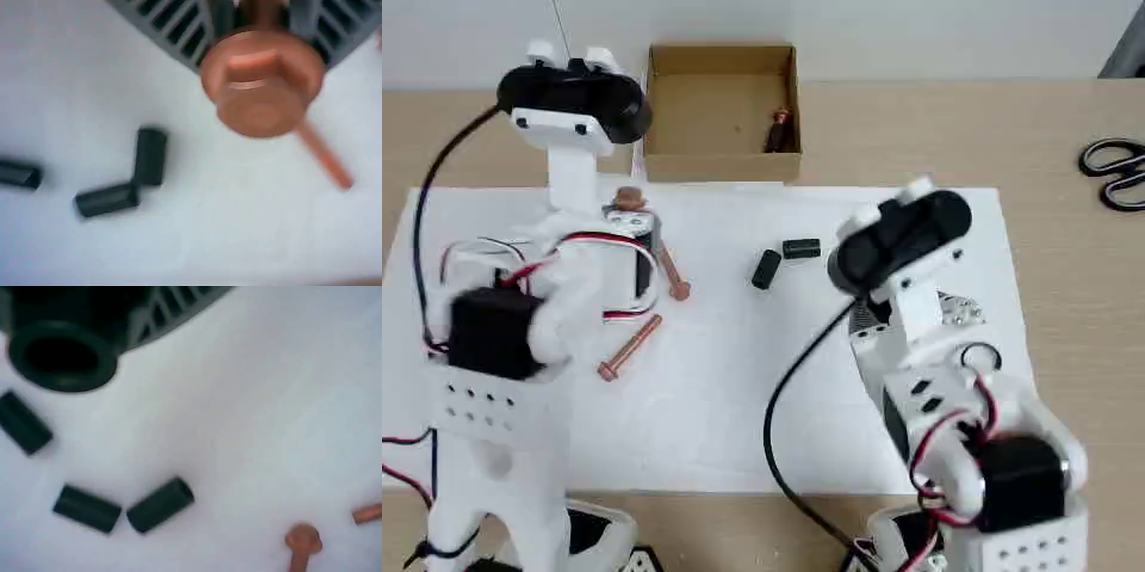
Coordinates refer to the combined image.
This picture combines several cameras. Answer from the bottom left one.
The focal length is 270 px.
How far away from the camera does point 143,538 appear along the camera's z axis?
0.856 feet

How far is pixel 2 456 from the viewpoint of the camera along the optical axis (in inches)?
10.53
